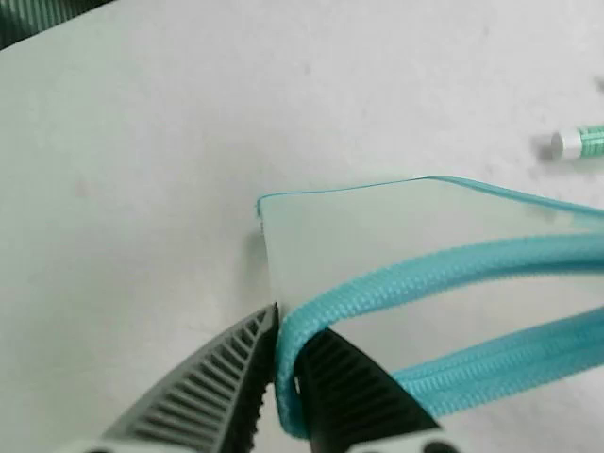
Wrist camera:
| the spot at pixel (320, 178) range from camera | 316 millimetres. |
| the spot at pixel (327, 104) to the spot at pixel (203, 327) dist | 192 millimetres. |
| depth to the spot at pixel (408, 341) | 295 millimetres. |
